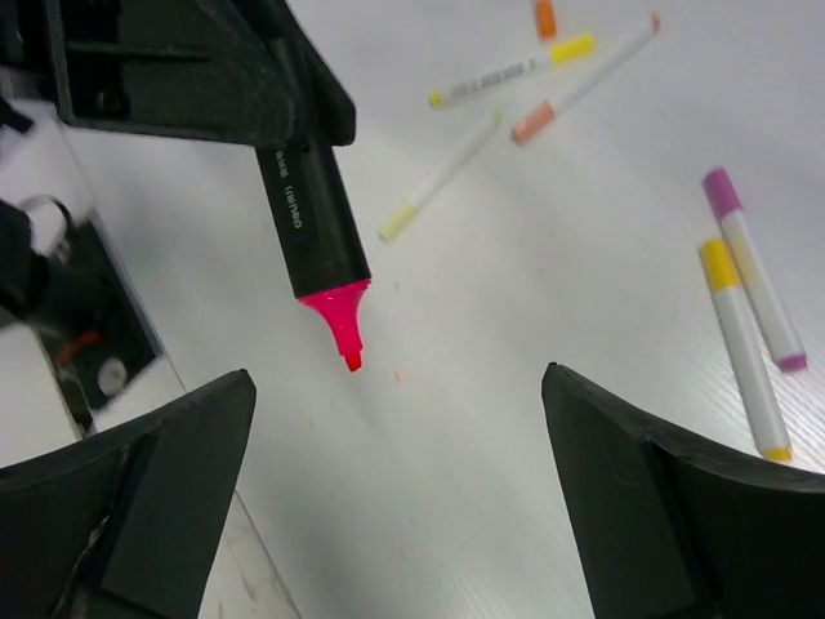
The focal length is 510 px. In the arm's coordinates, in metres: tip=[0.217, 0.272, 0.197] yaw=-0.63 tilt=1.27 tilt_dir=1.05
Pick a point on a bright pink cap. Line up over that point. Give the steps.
Bright pink cap: at (723, 199)
Where the gripper would land: (510, 445)
Offset right in the image ≈ 0.137 m
Offset up in the image ≈ 0.130 m
Image right, in the arm's axes = (cos(yaw), sin(yaw)) = (cos(-0.63), sin(-0.63)) = (0.808, -0.589)
Image up, in the arm's axes = (-sin(yaw), cos(yaw)) = (0.589, 0.808)
Move = offset right × image right + offset up × image up = 0.137 × (0.808, -0.589) + 0.130 × (0.589, 0.808) = (0.187, 0.024) m
Target = tip + move = (0.217, 0.272) + (0.187, 0.024) = (0.404, 0.296) m
Distance to move = √(0.187² + 0.024²) = 0.189 m
Lined up already (within 0.02 m)? 0.189 ≥ 0.02, so no
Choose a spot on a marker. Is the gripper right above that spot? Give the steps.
Marker: at (786, 348)
Where the gripper would land: (510, 445)
Offset right in the image ≈ 0.147 m
Offset up in the image ≈ 0.038 m
Image right, in the arm's axes = (cos(yaw), sin(yaw)) = (cos(-0.63), sin(-0.63)) = (0.808, -0.589)
Image up, in the arm's axes = (-sin(yaw), cos(yaw)) = (0.589, 0.808)
Move = offset right × image right + offset up × image up = 0.147 × (0.808, -0.589) + 0.038 × (0.589, 0.808) = (0.141, -0.056) m
Target = tip + move = (0.217, 0.272) + (0.141, -0.056) = (0.358, 0.216) m
Distance to move = √(0.141² + (-0.056)²) = 0.152 m
Lined up (within 0.02 m)? 0.152 ≥ 0.02, so no
